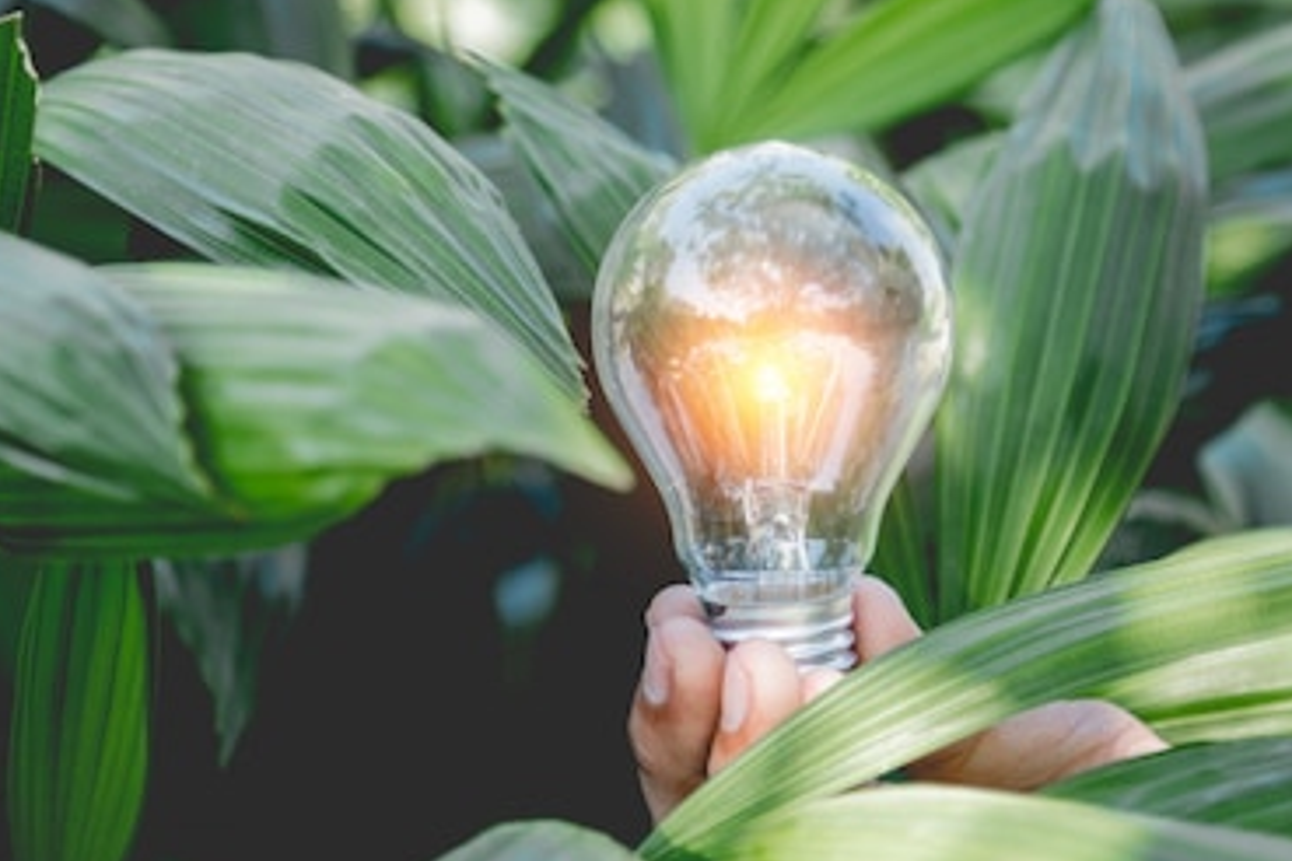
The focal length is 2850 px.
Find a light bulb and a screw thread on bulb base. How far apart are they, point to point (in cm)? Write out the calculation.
Light bulb: pixel (775, 376), depth ≈ 49.7 cm
Screw thread on bulb base: pixel (793, 628), depth ≈ 47.9 cm
Gap across the image ≈ 4.3 cm
Depth gap = 49.7 - 47.9 = 1.8 cm
Distance = √(gap across the image² + depth gap²) = √(4.3² + 1.8²) = 4.7 cm
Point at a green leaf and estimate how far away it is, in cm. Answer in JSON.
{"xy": [1227, 652], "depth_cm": 46.2}
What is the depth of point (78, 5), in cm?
60.4
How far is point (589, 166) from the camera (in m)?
0.577
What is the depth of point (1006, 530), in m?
0.548
